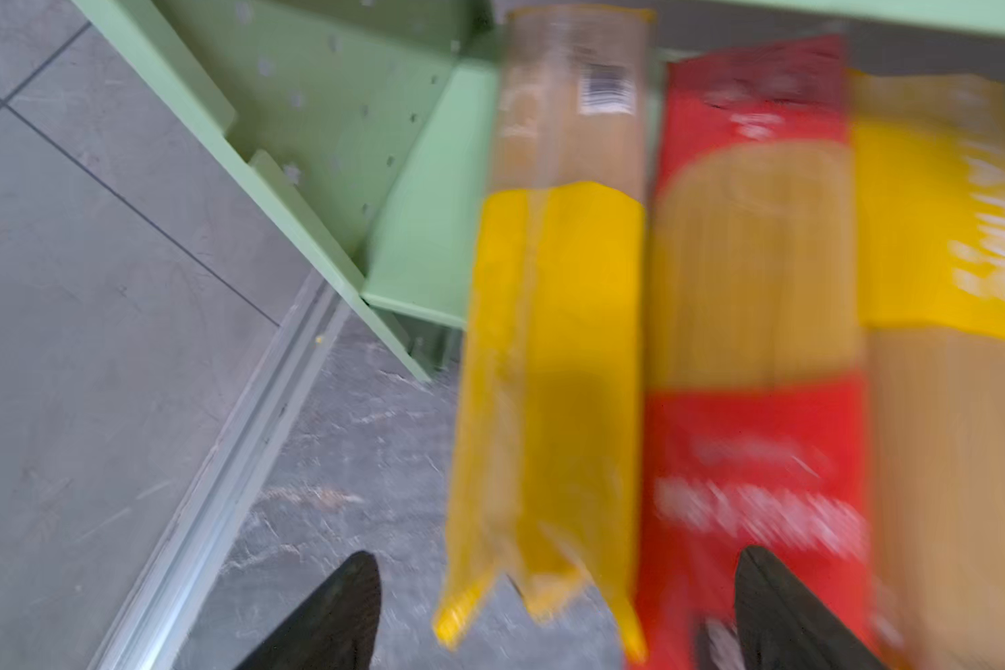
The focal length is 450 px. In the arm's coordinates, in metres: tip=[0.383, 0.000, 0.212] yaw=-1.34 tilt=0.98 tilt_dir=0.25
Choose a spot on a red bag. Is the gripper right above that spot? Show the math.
Red bag: at (752, 331)
Spot straight below the gripper: (563, 586)
Gap right in the image: about 0.069 m
Gap up in the image: about 0.074 m
Image right, in the arm's axes = (cos(yaw), sin(yaw)) = (cos(-1.34), sin(-1.34)) = (0.229, -0.973)
Image up, in the arm's axes = (-sin(yaw), cos(yaw)) = (0.973, 0.229)
Move = gap right * image right + gap up * image up = 0.069 * (0.229, -0.973) + 0.074 * (0.973, 0.229) = (0.088, -0.050) m
New position = tip + move = (0.383, 0.000) + (0.088, -0.050) = (0.471, -0.050) m
Distance to move = sqrt(0.088^2 + (-0.050)^2) = 0.101 m
Lined up (within 0.02 m)? 0.101 >= 0.02, so no
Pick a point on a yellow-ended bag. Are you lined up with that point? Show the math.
Yellow-ended bag: at (549, 372)
Spot straight below the gripper: (563, 586)
Gap right in the image: about -0.003 m
Gap up in the image: about 0.061 m
Image right, in the arm's axes = (cos(yaw), sin(yaw)) = (cos(-1.34), sin(-1.34)) = (0.229, -0.973)
Image up, in the arm's axes = (-sin(yaw), cos(yaw)) = (0.973, 0.229)
Move = gap right * image right + gap up * image up = -0.003 * (0.229, -0.973) + 0.061 * (0.973, 0.229) = (0.059, 0.017) m
New position = tip + move = (0.383, 0.000) + (0.059, 0.017) = (0.442, 0.017) m
Distance to move = sqrt(0.059^2 + 0.017^2) = 0.061 m
Lined up (within 0.02 m)? 0.061 >= 0.02, so no
